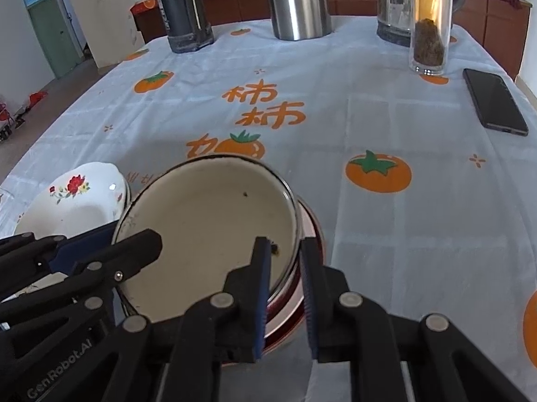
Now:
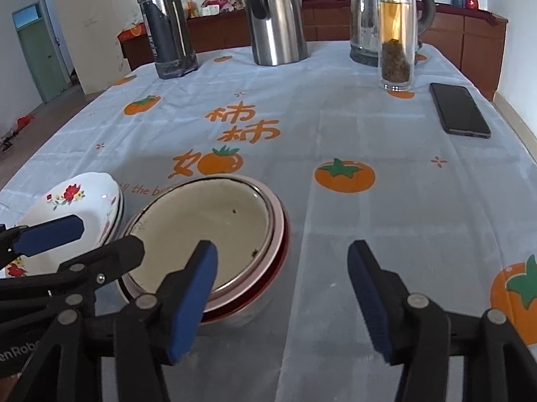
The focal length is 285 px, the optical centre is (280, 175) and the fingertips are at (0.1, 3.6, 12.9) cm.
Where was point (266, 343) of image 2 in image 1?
[290, 369]
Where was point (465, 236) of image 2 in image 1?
[504, 250]
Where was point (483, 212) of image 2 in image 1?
[521, 222]
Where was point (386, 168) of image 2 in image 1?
[422, 165]
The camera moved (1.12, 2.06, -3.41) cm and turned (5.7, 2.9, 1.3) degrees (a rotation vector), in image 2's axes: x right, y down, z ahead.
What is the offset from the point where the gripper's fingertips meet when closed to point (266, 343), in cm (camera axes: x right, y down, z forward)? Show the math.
In image 1: (290, 369)
Lens distortion: too large to triangulate
Estimated depth: about 17.2 cm
Right of the camera: about -1.0 cm
Down from the camera: about 11.7 cm
Offset = (right, down, depth) - fingertips = (-1.0, 11.7, 17.2) - (0.1, 3.6, 12.9) = (-1.1, 8.1, 4.3) cm
Between the fingers? no
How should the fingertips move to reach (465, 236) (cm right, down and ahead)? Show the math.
In image 1: (504, 250)
Lens distortion: too large to triangulate
Estimated depth: about 21.1 cm
Right of the camera: about 16.6 cm
Down from the camera: about 5.5 cm
Offset = (right, down, depth) - fingertips = (16.6, 5.5, 21.1) - (0.1, 3.6, 12.9) = (16.5, 1.9, 8.2) cm
Between the fingers? no
